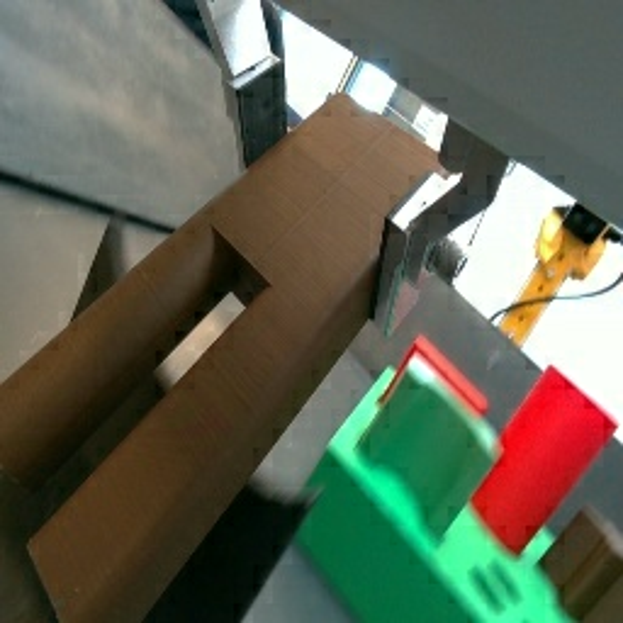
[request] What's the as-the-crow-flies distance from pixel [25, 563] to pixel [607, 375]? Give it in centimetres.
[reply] Approximately 243.7 cm
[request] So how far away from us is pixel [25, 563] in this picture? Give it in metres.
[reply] Approximately 0.123 m
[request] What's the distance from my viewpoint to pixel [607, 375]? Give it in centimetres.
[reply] Approximately 191.8 cm
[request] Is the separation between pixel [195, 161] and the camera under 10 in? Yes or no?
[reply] No
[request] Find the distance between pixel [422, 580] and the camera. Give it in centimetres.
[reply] Approximately 19.5 cm
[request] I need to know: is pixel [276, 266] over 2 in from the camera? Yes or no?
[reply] Yes
